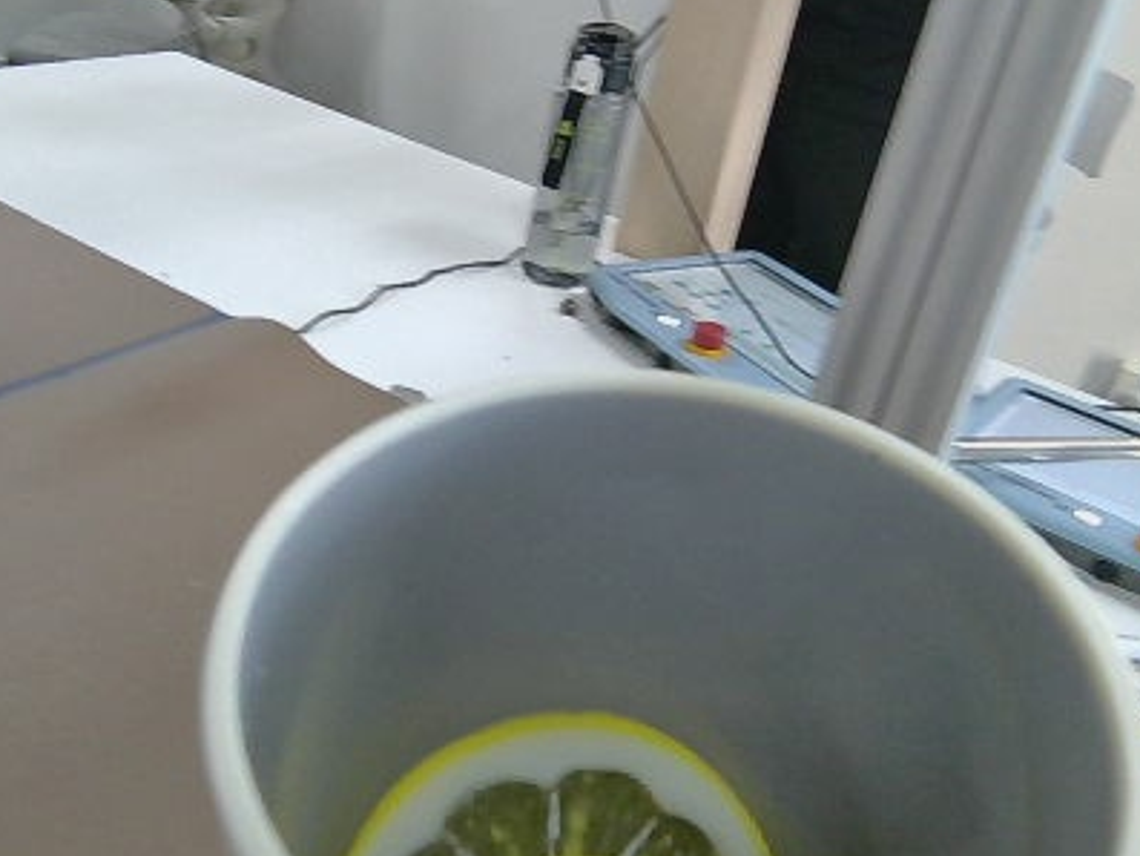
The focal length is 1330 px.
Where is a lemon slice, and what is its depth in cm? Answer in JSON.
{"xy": [558, 785], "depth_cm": 15.9}
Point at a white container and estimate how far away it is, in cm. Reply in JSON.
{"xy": [725, 564], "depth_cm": 16.0}
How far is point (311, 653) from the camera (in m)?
0.140
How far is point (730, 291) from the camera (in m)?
1.204
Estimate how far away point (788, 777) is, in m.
0.157
